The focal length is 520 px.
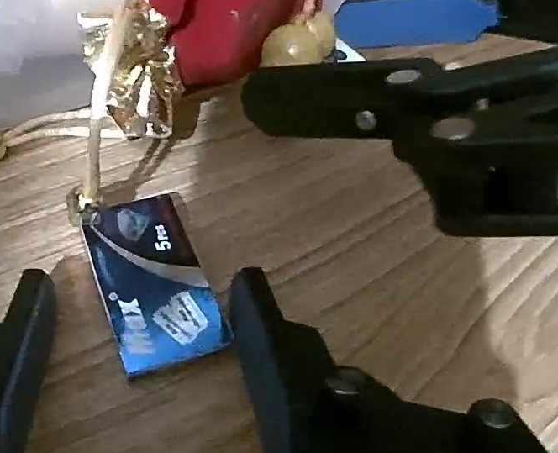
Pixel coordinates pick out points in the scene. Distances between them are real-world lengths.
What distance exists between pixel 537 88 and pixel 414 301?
7.8 cm

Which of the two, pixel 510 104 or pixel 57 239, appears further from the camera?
pixel 57 239

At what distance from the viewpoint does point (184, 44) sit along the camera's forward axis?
0.131 meters

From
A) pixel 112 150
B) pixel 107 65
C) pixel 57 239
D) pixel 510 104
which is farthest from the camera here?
pixel 112 150

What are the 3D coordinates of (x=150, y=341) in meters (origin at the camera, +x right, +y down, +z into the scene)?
(-0.029, 0.027, 0.117)

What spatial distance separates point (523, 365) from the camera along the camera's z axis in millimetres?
146

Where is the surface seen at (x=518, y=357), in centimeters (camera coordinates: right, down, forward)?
(7.7, 4.2, 14.7)

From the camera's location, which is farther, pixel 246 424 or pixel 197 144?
pixel 197 144

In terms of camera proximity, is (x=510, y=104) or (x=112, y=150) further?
(x=112, y=150)

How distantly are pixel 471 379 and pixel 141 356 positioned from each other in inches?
3.67

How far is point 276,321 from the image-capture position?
10.1cm

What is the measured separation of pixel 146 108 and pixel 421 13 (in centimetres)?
10.1

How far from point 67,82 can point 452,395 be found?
5.86 inches

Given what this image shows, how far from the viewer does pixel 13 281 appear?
4.79 inches

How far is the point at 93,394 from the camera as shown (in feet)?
0.371

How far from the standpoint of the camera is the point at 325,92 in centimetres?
11.6

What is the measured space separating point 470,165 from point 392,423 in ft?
0.136

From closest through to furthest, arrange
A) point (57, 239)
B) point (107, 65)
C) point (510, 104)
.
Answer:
point (510, 104)
point (107, 65)
point (57, 239)

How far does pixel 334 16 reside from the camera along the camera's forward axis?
19.6 cm

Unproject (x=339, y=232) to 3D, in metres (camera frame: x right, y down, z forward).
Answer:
(0.019, 0.002, 0.157)

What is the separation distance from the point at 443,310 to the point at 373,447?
86 mm

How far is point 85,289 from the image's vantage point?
0.416 feet

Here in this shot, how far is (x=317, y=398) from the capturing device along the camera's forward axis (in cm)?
8.2
